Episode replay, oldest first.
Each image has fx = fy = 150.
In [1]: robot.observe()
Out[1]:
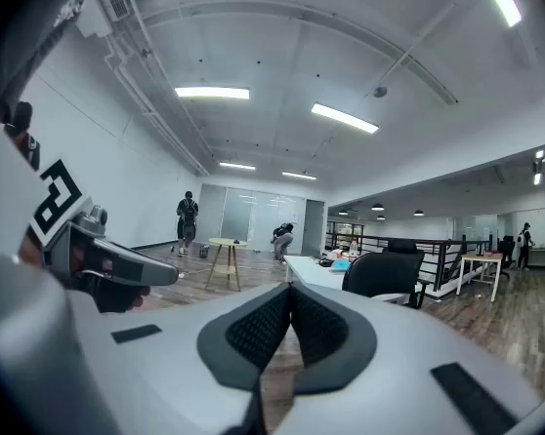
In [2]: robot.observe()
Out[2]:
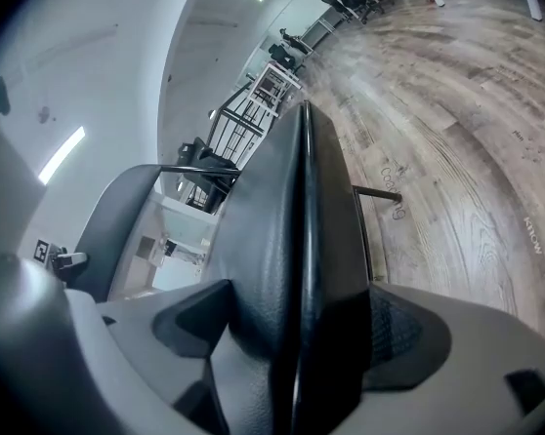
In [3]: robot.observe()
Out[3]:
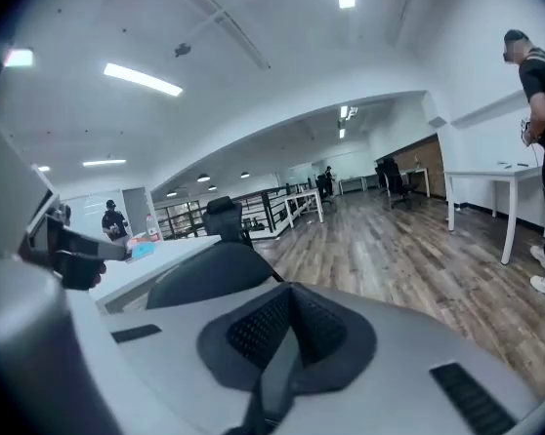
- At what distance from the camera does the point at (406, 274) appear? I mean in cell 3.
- About 0.94 m.
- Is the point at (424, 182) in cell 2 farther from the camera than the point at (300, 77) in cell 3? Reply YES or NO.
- NO.
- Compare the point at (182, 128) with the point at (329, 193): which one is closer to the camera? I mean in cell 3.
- The point at (182, 128).
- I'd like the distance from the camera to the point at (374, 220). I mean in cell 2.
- About 0.42 m.
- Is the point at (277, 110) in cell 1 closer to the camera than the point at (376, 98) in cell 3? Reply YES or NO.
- NO.
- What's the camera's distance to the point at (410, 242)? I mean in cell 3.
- About 1.33 m.
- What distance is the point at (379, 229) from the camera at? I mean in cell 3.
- About 1.98 m.
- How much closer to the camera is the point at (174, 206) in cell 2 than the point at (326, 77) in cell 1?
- 1.26 m.
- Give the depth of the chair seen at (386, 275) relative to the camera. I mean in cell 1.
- About 0.53 m.
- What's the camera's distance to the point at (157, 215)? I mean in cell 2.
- About 0.74 m.
